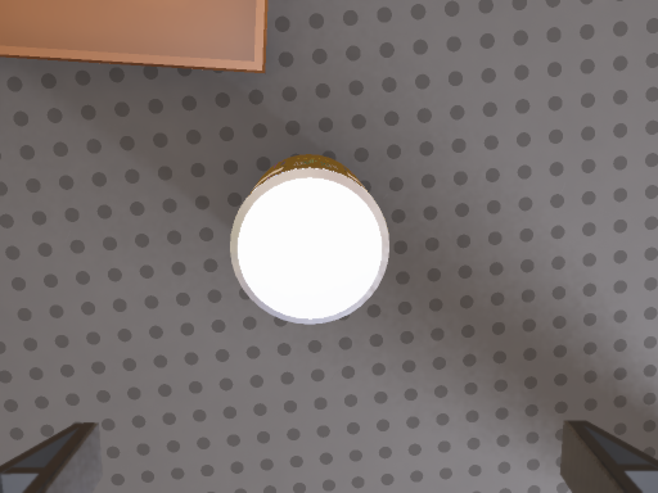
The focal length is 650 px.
* **depth separation the can at (309, 242) to the point at (644, 200) (millimeters):** 114
* **the can at (309, 242) distance from the point at (644, 200) (millimeters):** 239
* **the point at (77, 281) z-depth (millimeters):** 410
* **the point at (638, 249) camera distance (millimeters):** 418
